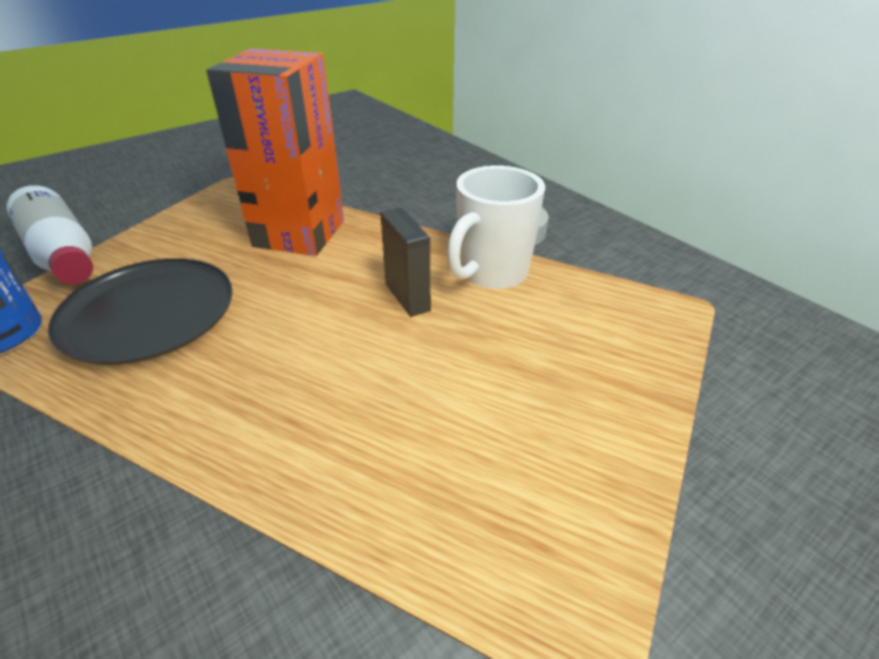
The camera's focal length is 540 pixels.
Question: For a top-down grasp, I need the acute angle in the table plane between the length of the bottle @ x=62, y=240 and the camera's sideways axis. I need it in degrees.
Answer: about 49 degrees

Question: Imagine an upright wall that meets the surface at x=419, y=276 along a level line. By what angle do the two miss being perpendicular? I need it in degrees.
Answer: about 90 degrees

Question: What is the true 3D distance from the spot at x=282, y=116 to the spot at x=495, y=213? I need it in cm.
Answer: about 18.8 cm

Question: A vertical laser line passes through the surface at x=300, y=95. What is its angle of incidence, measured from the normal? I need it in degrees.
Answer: about 90 degrees

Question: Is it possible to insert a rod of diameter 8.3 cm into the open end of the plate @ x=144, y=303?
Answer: yes

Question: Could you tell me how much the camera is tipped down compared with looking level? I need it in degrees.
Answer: about 40 degrees

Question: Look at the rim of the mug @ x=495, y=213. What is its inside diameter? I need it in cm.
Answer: about 6.3 cm

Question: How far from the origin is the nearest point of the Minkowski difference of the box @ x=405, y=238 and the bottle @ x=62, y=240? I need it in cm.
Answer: about 25.2 cm

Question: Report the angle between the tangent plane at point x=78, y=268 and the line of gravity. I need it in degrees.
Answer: about 0 degrees

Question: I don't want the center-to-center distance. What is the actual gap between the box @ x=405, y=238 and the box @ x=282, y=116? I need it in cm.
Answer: about 8.3 cm

